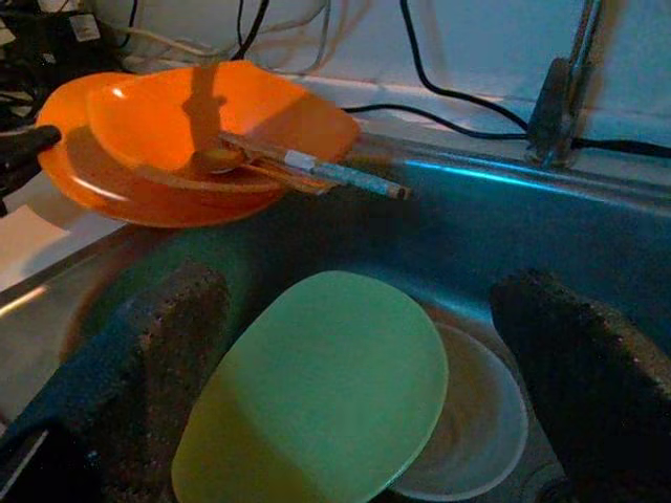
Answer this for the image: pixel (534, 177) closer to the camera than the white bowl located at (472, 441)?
nope
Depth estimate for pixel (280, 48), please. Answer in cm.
It's 52.9 cm away.
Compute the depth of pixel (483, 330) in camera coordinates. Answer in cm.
I'd say 42.8 cm.
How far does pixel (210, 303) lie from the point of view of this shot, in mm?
Looks like 90 mm.
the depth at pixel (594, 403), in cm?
7.0 cm.
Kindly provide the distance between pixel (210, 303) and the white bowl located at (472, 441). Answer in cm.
That's roughly 29.0 cm.
